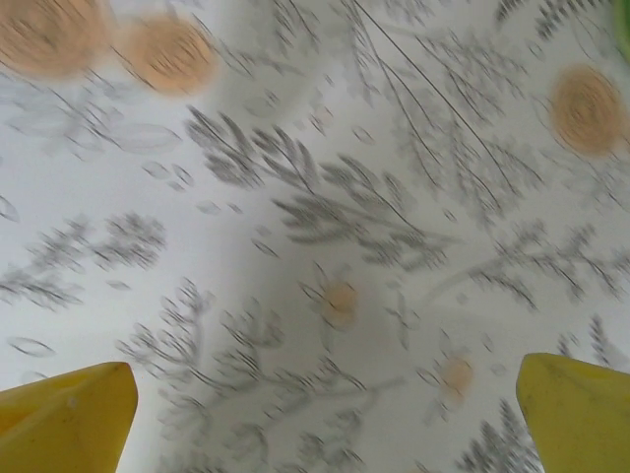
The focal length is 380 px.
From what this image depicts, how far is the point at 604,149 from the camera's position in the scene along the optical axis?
0.172 meters

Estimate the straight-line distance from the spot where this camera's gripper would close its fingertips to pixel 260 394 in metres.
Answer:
0.053

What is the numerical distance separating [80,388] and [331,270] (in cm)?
8.7

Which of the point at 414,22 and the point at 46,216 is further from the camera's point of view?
the point at 414,22

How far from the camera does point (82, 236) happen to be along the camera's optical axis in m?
0.125

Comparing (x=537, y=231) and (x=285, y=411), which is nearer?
(x=285, y=411)

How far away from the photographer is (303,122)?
0.142 m

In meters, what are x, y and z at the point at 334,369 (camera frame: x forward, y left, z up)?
(0.142, -0.006, -0.049)

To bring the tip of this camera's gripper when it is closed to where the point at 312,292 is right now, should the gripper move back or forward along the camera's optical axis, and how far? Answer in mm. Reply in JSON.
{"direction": "forward", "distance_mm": 47}

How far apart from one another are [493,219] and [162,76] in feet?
0.453

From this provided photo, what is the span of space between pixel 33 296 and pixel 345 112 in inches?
4.85

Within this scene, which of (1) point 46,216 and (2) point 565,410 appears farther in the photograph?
(1) point 46,216

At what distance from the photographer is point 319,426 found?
140 mm

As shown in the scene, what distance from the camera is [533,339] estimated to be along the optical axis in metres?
0.161

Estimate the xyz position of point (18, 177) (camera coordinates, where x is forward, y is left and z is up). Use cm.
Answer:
(12.1, 9.6, 1.9)

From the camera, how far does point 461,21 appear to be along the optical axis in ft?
0.516

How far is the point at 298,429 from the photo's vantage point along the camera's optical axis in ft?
0.455

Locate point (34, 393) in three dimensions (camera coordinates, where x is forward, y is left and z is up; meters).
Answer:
(0.075, 0.056, -0.031)

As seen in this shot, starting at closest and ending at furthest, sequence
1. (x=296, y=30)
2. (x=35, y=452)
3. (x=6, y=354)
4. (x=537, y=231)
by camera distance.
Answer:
(x=35, y=452) → (x=6, y=354) → (x=296, y=30) → (x=537, y=231)

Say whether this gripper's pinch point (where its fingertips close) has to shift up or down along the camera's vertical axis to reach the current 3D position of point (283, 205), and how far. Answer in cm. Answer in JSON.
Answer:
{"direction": "up", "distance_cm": 4.6}

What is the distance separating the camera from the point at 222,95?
0.136 m

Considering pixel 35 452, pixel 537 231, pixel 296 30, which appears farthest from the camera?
pixel 537 231

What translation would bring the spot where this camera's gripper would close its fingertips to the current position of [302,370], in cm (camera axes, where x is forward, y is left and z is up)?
(4.6, 0.8, -1.4)

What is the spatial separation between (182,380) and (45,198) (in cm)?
7.5

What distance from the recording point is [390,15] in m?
0.150

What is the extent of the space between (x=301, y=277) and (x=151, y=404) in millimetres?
66

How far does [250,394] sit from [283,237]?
0.057 metres
